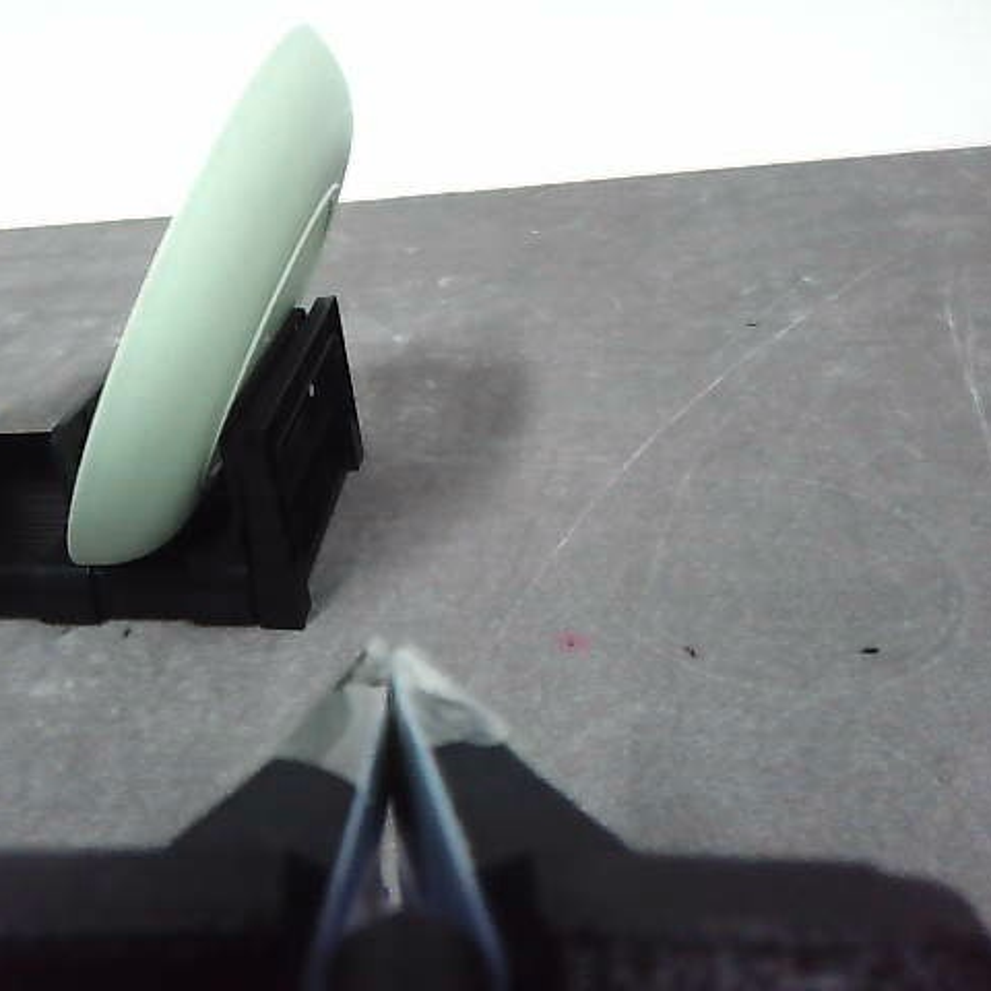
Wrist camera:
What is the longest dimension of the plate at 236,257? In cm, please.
17.3 centimetres.

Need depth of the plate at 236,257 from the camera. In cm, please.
24.9 centimetres.

